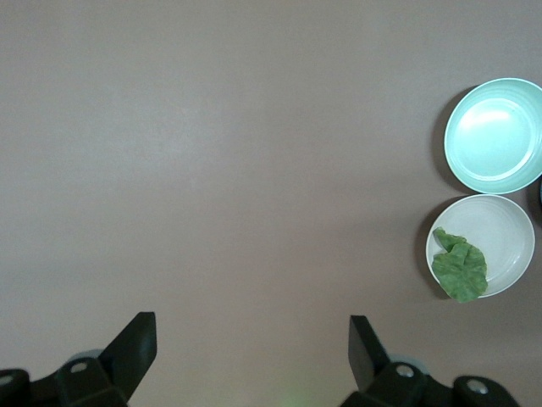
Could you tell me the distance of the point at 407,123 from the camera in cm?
58.6

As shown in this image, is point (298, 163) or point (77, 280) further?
point (77, 280)

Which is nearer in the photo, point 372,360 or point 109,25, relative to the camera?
point 372,360

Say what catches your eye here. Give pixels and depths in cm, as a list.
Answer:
- leaf (460, 267): 61.1 cm
- empty mint-green plate (495, 136): 58.1 cm

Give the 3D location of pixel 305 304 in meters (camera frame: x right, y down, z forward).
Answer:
(0.062, 0.192, 0.646)

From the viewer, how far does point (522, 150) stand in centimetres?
58.3

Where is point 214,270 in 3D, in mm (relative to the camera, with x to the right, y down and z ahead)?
(-114, 123, 637)

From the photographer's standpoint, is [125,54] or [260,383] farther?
[260,383]

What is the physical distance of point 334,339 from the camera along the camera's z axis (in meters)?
0.658

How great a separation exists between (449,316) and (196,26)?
721mm

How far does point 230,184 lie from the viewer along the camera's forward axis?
1.996 feet

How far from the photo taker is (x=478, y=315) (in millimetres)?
647

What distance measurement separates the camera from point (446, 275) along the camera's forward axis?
1.998 feet

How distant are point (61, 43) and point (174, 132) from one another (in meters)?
0.245

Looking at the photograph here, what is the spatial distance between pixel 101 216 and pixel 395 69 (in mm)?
601

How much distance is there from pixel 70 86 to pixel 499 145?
2.543ft

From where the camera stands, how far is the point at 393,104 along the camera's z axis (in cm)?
58.1

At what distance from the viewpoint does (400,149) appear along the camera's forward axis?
23.39 inches
